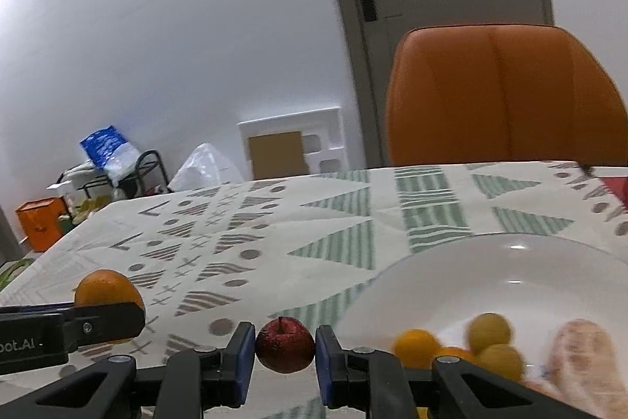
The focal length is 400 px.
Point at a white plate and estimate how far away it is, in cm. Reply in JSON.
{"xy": [541, 284], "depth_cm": 21.4}
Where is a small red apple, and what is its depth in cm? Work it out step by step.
Position in the image: (283, 343)
Edge pixels: (261, 362), (308, 330)
Apparent size = sqrt((308 - 261)^2 + (362 - 330)^2) = 57 px
Actual size ≈ 1.9 cm
Distance = focal length * actual size / apparent size = 400 * 1.9 / 57 = 13.3 cm
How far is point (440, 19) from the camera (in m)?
1.309
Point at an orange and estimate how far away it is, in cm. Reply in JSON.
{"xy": [415, 347], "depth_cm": 19.5}
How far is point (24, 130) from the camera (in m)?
2.060
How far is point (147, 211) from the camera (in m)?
0.520
